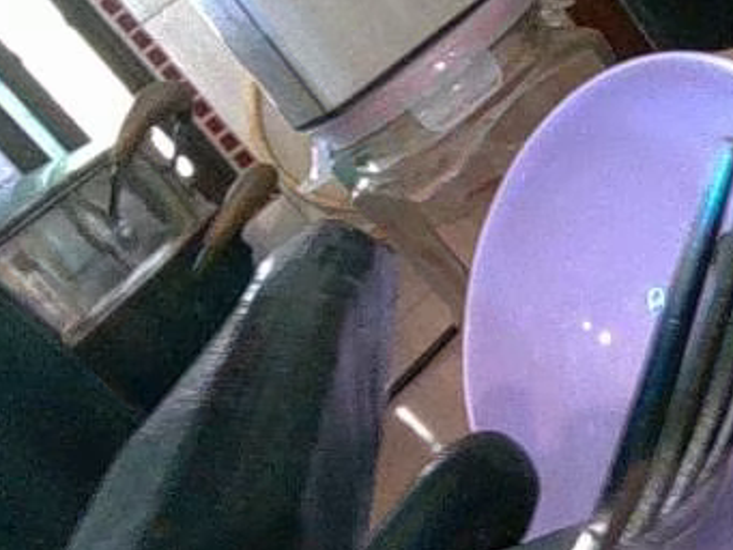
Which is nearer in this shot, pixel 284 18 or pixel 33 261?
pixel 284 18

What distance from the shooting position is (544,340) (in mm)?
277

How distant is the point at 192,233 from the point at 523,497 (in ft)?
1.539

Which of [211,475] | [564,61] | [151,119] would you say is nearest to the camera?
[211,475]

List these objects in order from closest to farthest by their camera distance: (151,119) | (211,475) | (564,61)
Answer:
1. (211,475)
2. (564,61)
3. (151,119)

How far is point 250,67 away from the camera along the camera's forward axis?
37.8 centimetres

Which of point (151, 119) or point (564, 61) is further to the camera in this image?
point (151, 119)

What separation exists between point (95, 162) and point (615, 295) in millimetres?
384

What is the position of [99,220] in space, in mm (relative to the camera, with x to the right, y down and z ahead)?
(-162, -35, 559)

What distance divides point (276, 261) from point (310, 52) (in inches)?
10.66

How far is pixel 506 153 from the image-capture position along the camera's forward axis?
335mm

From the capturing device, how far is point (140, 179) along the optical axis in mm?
569

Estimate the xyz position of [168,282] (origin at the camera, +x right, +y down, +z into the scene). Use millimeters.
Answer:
(-116, 3, 540)

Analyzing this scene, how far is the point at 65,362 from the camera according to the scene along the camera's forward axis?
1.366ft

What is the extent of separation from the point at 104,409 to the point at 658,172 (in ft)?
0.906

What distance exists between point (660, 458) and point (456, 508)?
0.054 metres

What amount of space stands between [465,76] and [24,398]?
0.746 feet

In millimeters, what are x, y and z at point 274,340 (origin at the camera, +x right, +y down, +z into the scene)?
(-7, 5, 74)

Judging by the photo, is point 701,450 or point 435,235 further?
point 435,235

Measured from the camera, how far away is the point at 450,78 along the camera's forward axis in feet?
1.086

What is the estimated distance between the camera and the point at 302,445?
68 mm

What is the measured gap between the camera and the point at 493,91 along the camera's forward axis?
0.323 m

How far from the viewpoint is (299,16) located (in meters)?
0.337
